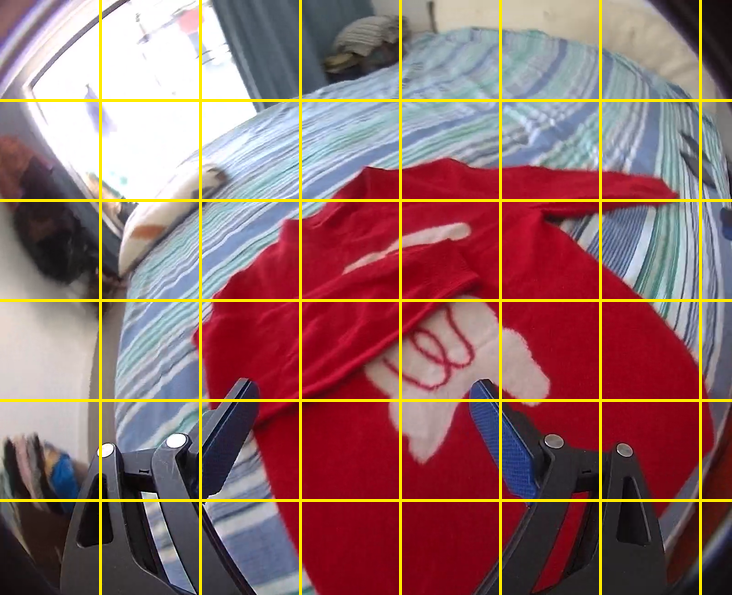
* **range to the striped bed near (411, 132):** 19 in.
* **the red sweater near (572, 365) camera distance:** 6 in.
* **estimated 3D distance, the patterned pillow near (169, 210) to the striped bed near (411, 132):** 23 in.
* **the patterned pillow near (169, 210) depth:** 22 in.
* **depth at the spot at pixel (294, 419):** 8 in.
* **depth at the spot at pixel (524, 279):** 8 in.
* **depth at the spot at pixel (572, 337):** 7 in.
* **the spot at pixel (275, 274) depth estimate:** 12 in.
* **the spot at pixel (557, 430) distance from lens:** 5 in.
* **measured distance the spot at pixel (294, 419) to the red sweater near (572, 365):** 9 in.
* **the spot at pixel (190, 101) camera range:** 62 in.
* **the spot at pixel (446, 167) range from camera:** 13 in.
